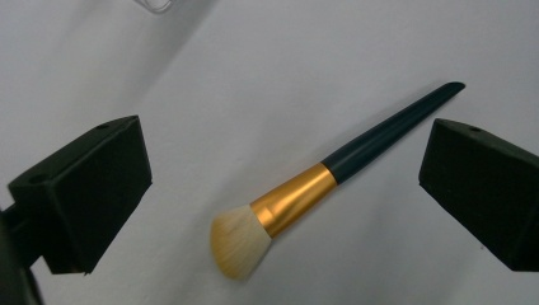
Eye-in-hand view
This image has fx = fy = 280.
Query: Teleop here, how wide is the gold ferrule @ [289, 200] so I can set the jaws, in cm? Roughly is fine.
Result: approximately 2 cm
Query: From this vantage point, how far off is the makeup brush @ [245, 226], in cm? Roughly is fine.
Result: approximately 14 cm
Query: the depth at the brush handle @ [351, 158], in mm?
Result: approximately 154 mm
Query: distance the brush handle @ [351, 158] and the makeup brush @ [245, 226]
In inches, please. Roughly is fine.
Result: approximately 3 in
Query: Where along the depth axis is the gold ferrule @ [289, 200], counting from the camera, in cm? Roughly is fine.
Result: approximately 15 cm
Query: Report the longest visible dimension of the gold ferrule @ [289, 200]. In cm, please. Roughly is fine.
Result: approximately 5 cm
